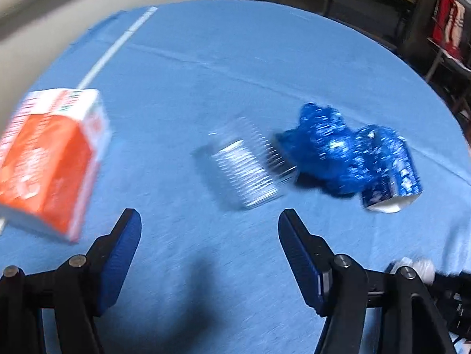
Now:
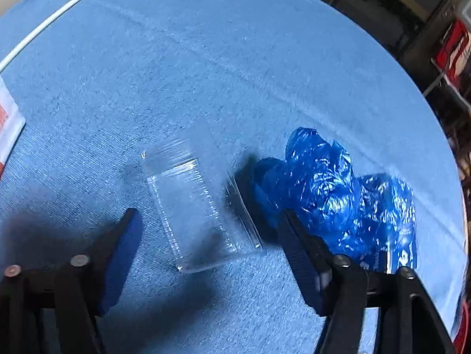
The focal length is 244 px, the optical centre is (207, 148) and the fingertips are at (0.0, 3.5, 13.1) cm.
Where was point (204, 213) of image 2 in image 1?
[255, 171]
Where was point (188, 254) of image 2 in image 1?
[250, 197]
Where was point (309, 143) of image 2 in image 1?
[312, 110]
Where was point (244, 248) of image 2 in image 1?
[286, 190]
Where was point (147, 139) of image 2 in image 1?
[206, 132]
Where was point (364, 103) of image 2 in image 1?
[358, 88]
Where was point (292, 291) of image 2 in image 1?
[328, 218]
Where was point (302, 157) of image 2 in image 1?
[308, 118]
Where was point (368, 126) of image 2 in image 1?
[365, 104]
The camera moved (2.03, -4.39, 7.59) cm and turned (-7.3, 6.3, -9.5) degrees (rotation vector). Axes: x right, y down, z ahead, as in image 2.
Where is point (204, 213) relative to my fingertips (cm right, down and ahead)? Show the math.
Same point in image 1: (255, 171)
Lens distortion: small
With the camera's turn undone = (255, 171) rotated by (7.3, -6.3, 9.5) degrees = (226, 145)
Disparity in y = 145 - 213 = -68 px
Pixels from centre = 145 - 148 = -3 px
Depth = (focal length × move down - pixels from centre × move ahead) / disparity = (244 × (-4.39) - (-3) × 7.59) / (-68) = (-1071.16 - (-22.77)) / (-68) = -1048.39 / (-68) = 15.4 cm
Right of the camera = (x - centre x) × depth / focal length = (204 - 207) × 15.4 / 244 = -0.2 cm
Down from the camera = (y - centre y) × depth / focal length = (213 - 148) × 15.4 / 244 = 4.1 cm
From the fingertips = (right, down, depth) - fingertips = (-0.2, 4.1, 15.4) - (0.0, 3.5, 13.1) = (-0.2, 0.6, 2.3) cm
Between the fingers? no
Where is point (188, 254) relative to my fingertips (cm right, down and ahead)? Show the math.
Same point in image 1: (250, 197)
Lens distortion: small
With the camera's turn undone = (250, 197) rotated by (7.3, -6.3, 9.5) degrees = (216, 169)
Disparity in y = 169 - 254 = -85 px
Pixels from centre = 169 - 148 = 21 px
Depth = (focal length × move down - pixels from centre × move ahead) / disparity = (244 × (-4.39) - 21 × 7.59) / (-85) = (-1071.16 - 159.39) / (-85) = -1230.55 / (-85) = 14.5 cm
Right of the camera ≈ -1.2 cm
Down from the camera ≈ 6.8 cm
From the fingertips = (right, down, depth) - fingertips = (-1.2, 6.8, 14.5) - (0.0, 3.5, 13.1) = (-1.2, 3.3, 1.4) cm
Between the fingers? no
